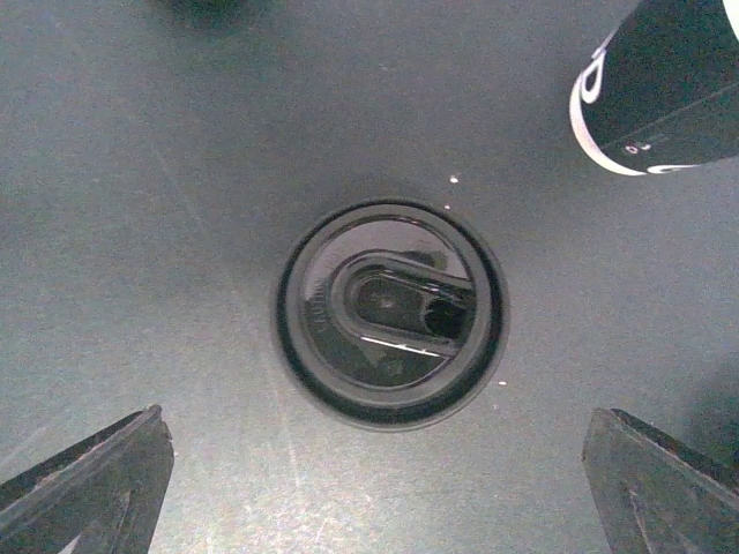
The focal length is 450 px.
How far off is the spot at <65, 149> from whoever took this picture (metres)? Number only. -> 0.193
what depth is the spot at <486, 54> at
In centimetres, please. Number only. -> 21.2
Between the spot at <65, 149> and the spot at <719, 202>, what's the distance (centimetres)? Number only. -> 30.5
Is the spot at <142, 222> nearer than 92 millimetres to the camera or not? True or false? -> false
